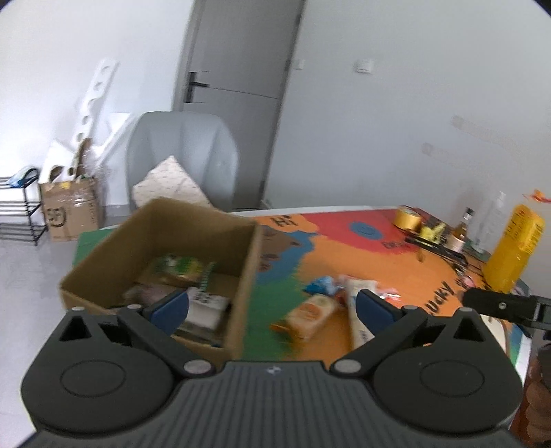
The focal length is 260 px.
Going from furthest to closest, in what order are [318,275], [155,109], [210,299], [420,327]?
[155,109]
[318,275]
[210,299]
[420,327]

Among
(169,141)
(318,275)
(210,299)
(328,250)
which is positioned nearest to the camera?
(210,299)

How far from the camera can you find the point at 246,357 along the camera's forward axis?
0.26 m

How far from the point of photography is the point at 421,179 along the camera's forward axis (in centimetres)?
102.0

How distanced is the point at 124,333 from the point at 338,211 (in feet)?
2.25

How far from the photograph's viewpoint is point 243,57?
1616 millimetres

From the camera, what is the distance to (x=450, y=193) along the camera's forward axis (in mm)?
896

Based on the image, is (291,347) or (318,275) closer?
(291,347)

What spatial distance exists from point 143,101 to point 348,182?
1472mm

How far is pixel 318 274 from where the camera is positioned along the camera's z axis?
1.418 feet

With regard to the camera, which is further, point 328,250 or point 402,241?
point 402,241

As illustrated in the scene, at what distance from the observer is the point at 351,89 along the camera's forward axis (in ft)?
4.32

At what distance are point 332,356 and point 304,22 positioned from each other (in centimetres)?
225.7

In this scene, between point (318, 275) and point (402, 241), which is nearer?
point (318, 275)

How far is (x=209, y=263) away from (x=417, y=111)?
1.16 m

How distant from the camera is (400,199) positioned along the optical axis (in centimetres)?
113.4

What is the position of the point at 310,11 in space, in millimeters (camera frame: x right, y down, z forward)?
(304, -1755, 1482)

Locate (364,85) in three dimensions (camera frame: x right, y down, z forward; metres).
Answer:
(0.522, -0.826, 1.228)

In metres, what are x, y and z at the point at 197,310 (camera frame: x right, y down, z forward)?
(-0.082, 0.087, 0.262)

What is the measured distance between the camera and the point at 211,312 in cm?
26.5

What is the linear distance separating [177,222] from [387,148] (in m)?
1.17

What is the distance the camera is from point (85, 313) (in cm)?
7.5

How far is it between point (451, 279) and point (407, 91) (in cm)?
97.1
